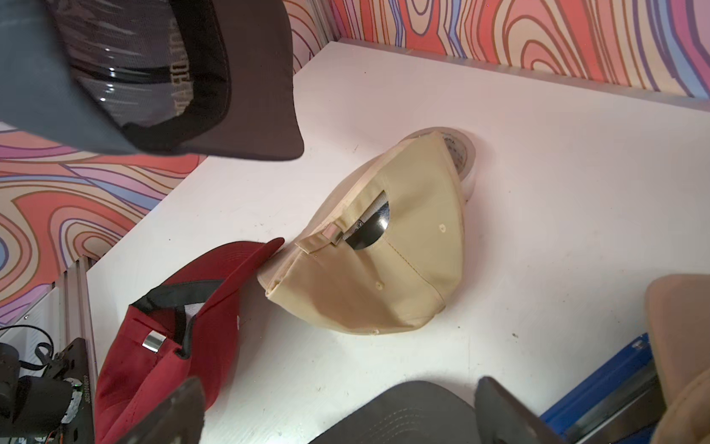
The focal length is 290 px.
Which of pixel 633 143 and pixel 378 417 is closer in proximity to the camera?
pixel 378 417

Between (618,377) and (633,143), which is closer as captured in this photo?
(618,377)

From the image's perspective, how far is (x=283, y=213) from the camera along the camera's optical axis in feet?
1.438

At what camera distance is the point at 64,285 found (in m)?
0.535

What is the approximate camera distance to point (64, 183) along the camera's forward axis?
504mm

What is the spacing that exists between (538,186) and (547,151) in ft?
0.165

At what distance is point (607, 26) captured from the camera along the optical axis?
1.164ft

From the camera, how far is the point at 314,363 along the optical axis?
30.3cm

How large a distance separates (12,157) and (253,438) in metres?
0.582

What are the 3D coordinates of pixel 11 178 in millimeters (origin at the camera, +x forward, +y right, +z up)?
(456, -584, 69)

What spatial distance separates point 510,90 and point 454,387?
0.376m

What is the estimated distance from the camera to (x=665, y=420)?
15.1 centimetres

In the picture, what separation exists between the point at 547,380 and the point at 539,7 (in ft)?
1.364

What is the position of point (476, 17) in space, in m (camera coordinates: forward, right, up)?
(0.449, 0.183, 0.288)

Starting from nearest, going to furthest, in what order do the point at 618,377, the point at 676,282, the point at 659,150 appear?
the point at 618,377, the point at 676,282, the point at 659,150

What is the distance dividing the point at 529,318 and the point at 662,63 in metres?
0.321

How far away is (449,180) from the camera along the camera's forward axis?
11.13 inches

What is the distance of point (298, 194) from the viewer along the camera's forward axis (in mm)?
449

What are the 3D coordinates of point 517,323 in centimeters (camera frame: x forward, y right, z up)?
(26.4, 14.6, -8.6)

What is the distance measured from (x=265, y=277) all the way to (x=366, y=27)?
576 millimetres

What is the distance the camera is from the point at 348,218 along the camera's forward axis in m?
0.325

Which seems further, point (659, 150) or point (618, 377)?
point (659, 150)

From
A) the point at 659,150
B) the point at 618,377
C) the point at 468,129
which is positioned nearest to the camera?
the point at 618,377
